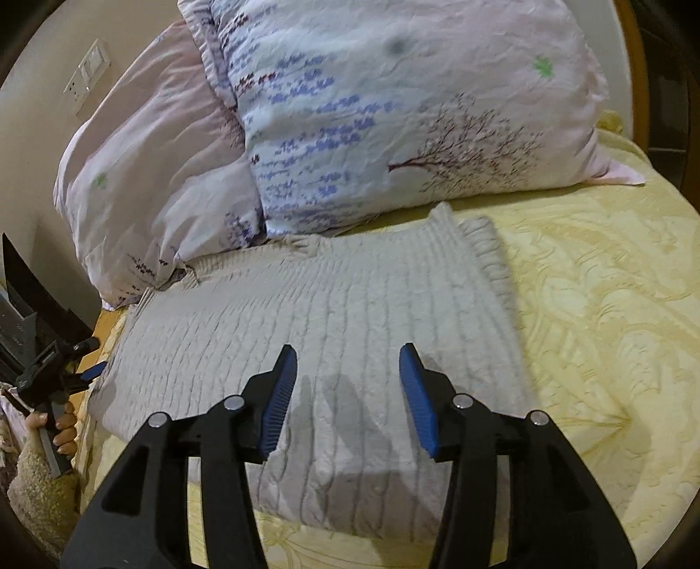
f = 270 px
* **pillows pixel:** [394, 110]
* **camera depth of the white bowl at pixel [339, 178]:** white bowl not visible
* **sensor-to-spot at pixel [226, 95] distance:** 223 millimetres
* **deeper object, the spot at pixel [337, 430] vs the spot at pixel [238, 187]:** the spot at pixel [238, 187]
